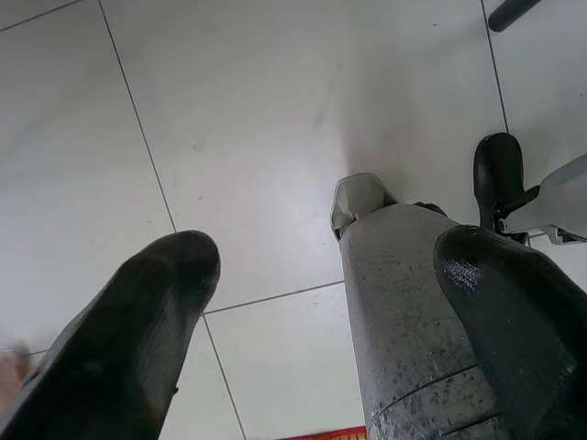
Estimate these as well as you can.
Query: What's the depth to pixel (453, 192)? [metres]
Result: 0.596 m.
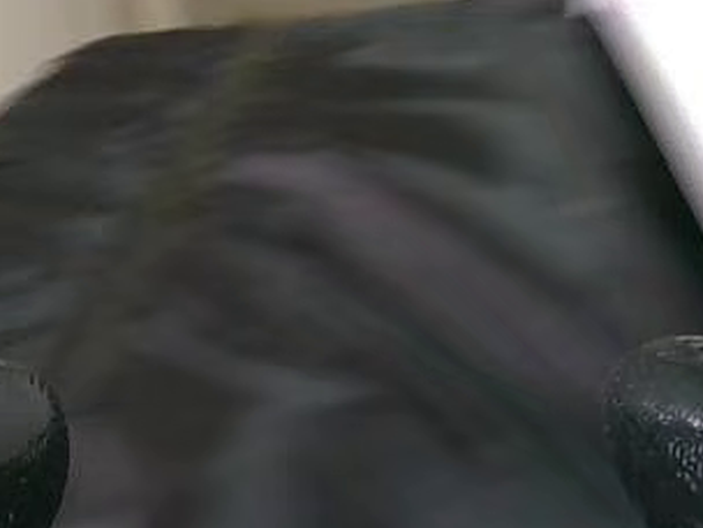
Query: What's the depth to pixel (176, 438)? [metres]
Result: 0.217 m.
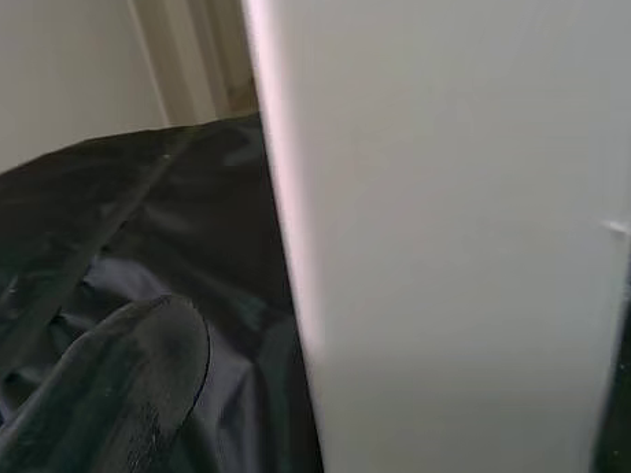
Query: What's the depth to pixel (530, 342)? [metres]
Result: 0.064 m.
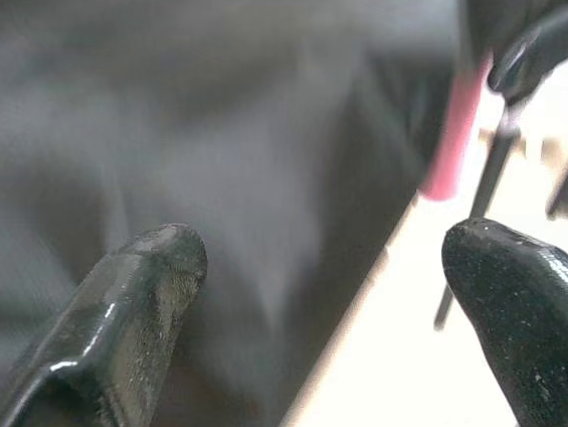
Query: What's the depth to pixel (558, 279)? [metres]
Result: 0.065 m.
